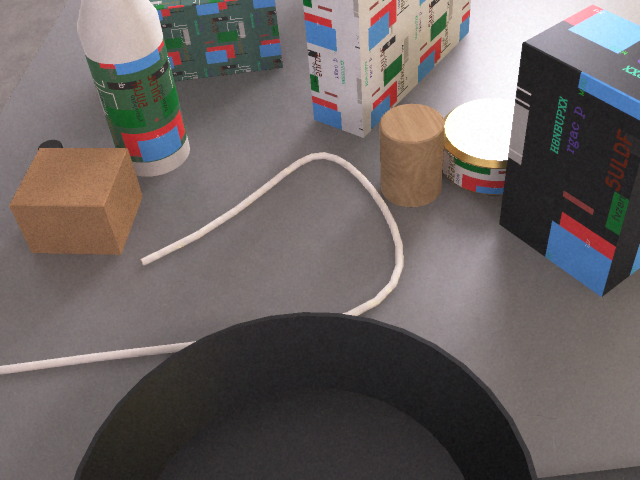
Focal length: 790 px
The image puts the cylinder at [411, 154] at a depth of 56.5 centimetres.
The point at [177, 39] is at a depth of 71.4 centimetres.
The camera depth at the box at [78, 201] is 55.8 centimetres.
